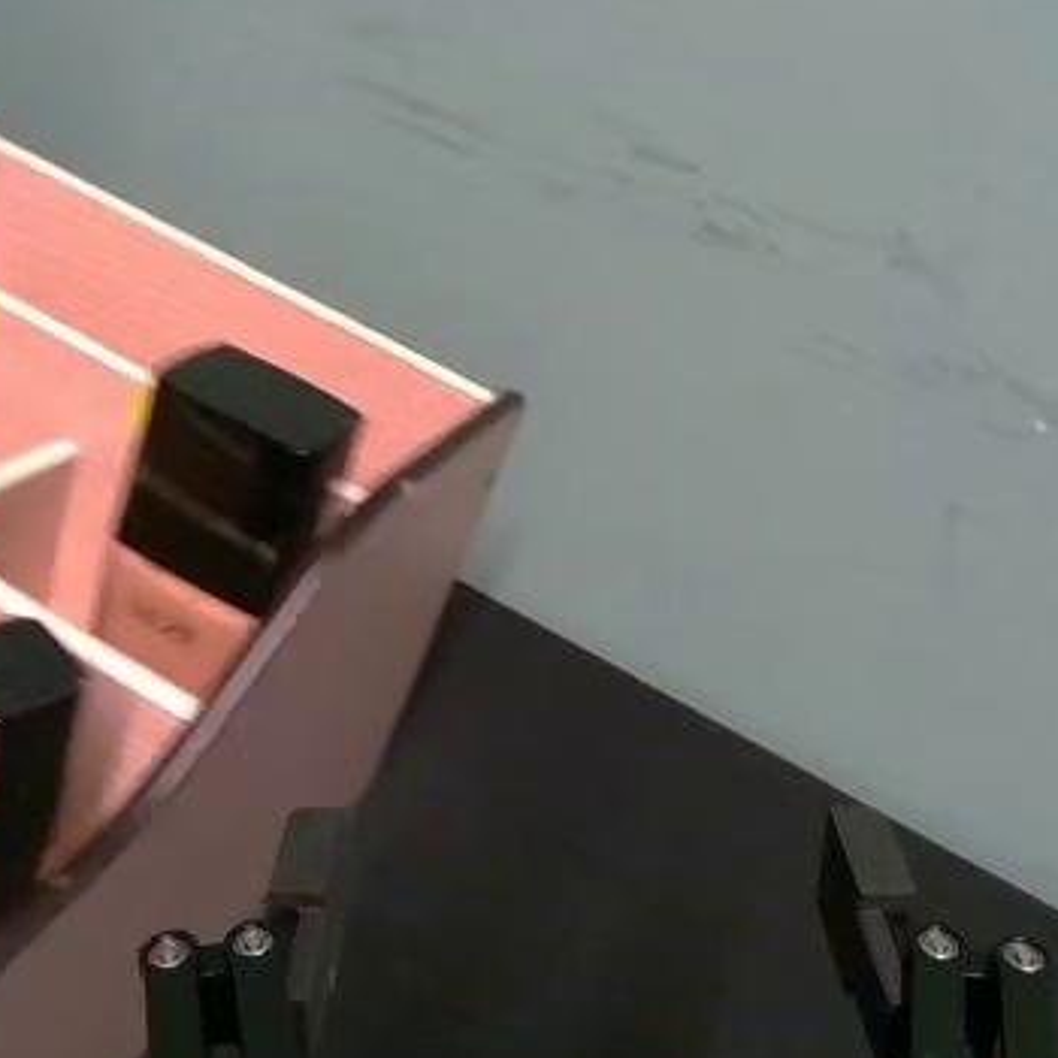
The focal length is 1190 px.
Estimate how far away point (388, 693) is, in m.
0.32
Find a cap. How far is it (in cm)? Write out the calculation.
Pixel: (246, 445)
Endpoints: (179, 577), (278, 369)
Apparent span = √((278 - 179)² + (577 - 369)²) = 230 px
Actual span ≈ 4.7 cm
Depth = focal length × actual span / apparent span = 1190 × 4.7 / 230 = 24.3 cm
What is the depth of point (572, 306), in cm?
43.2
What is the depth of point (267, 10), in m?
0.44
